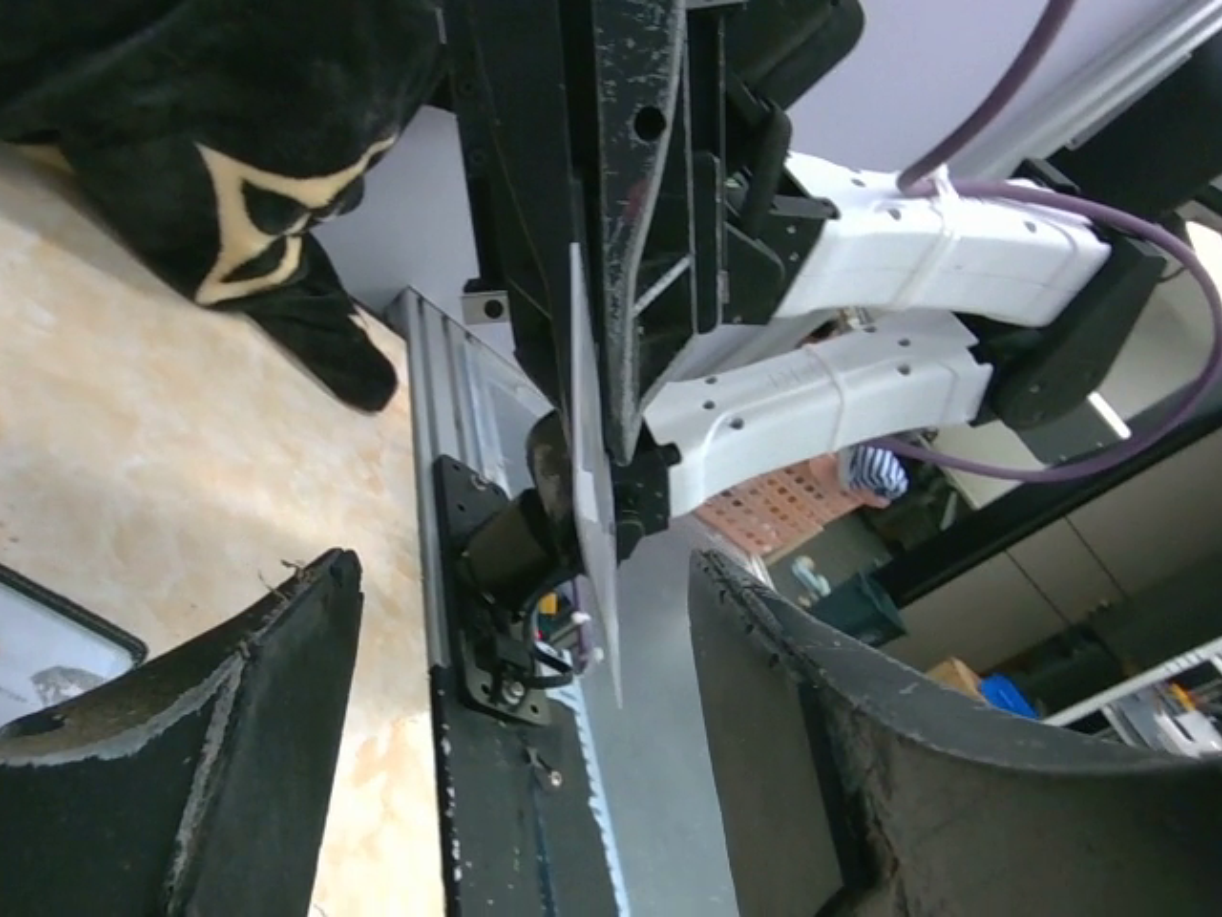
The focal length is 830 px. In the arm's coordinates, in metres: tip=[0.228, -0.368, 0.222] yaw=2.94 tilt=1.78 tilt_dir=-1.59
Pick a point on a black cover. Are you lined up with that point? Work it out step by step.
Black cover: at (184, 94)
Going straight down, the gripper lands: below the image
Offset right in the image ≈ -0.139 m
Offset up in the image ≈ 0.325 m
Image right, in the arm's axes = (cos(yaw), sin(yaw)) = (cos(2.94), sin(2.94)) = (-0.980, 0.200)
Image up, in the arm's axes = (-sin(yaw), cos(yaw)) = (-0.200, -0.980)
Move = offset right × image right + offset up × image up = -0.139 × (-0.980, 0.200) + 0.325 × (-0.200, -0.980) = (0.071, -0.346) m
Target = tip + move = (0.228, -0.368) + (0.071, -0.346) = (0.299, -0.714) m
Length of the move = √(0.071² + (-0.346)²) = 0.353 m
Lined up (within 0.02 m)? 0.353 ≥ 0.02, so no
